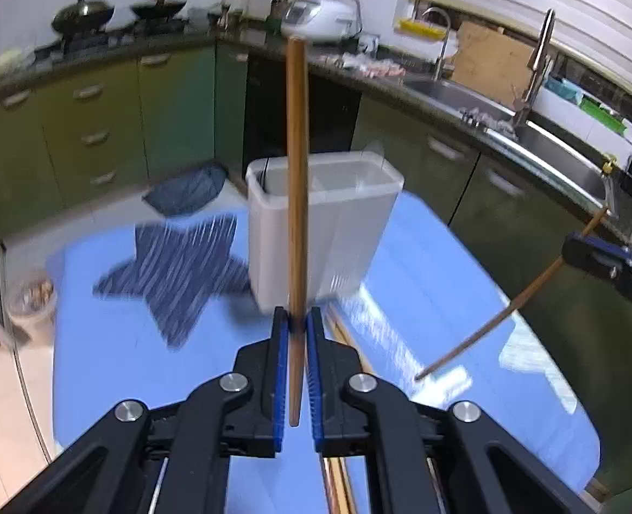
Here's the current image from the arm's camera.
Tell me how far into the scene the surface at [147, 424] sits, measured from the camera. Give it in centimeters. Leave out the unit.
6.3
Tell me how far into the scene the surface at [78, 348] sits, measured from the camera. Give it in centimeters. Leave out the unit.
29.1
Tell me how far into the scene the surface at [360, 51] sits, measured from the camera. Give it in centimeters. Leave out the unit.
122.9
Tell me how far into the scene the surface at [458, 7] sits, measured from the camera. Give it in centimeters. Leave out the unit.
104.7
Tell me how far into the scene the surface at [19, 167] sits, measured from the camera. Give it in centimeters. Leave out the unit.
97.2
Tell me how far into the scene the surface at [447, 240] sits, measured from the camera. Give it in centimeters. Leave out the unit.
52.4
